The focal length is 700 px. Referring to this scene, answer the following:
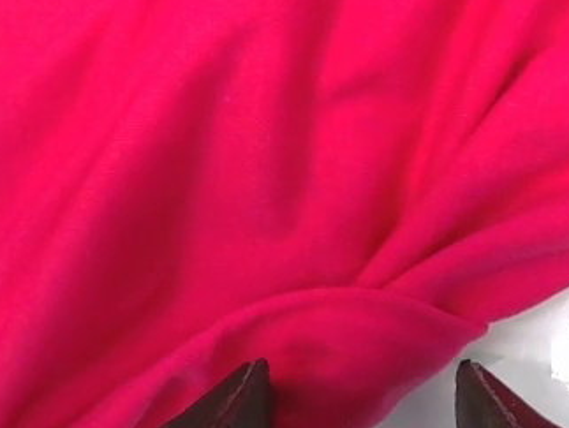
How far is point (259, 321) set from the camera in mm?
161

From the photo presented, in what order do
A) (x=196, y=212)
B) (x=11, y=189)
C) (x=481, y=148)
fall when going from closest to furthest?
(x=481, y=148)
(x=196, y=212)
(x=11, y=189)

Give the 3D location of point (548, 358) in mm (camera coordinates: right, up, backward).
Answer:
(65, -35, -162)

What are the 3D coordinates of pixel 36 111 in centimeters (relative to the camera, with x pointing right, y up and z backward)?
(-6.2, 2.5, -18.8)

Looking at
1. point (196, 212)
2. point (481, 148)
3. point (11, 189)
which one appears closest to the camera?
point (481, 148)

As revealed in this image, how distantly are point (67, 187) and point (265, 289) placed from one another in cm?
5.4

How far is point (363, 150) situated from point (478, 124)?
26 millimetres

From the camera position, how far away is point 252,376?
5.22 inches

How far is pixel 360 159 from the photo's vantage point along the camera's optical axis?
0.157m

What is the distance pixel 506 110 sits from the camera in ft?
0.471

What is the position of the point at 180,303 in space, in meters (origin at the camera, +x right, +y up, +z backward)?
(-0.025, -0.022, -0.171)

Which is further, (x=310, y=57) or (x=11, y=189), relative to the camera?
(x=11, y=189)

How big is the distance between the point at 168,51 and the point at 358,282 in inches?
2.50

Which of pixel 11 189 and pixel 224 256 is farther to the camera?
pixel 11 189

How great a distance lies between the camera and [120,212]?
0.521ft

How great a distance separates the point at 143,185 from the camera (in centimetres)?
15.8

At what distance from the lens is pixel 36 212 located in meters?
0.179

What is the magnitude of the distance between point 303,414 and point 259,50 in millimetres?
83

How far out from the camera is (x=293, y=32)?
0.150m

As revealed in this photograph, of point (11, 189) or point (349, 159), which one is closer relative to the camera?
point (349, 159)

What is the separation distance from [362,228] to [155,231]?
4.7 centimetres

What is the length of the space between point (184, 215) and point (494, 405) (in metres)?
0.085

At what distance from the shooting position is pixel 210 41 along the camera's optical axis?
150mm
